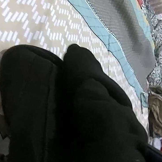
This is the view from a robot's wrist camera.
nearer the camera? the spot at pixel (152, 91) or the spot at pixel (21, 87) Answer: the spot at pixel (21, 87)
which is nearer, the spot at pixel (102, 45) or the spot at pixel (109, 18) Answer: the spot at pixel (102, 45)
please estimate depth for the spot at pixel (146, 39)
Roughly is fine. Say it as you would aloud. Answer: six hundred ninety-six millimetres
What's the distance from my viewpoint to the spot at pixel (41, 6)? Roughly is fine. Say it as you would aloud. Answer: two hundred twenty-one millimetres
